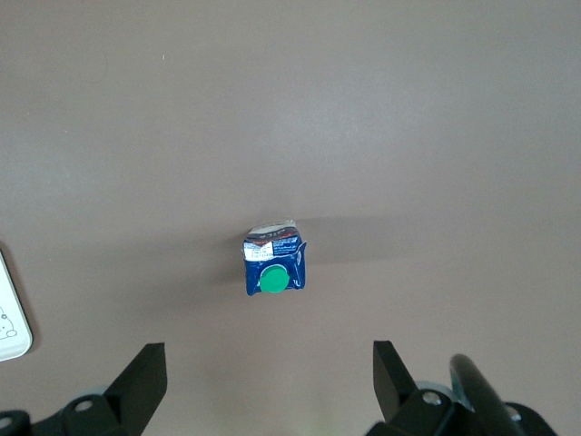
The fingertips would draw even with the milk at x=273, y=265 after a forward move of 24 centimetres.
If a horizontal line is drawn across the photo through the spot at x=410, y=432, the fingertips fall above it.
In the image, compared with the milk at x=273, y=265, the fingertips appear lower.
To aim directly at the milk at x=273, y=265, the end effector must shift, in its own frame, down.
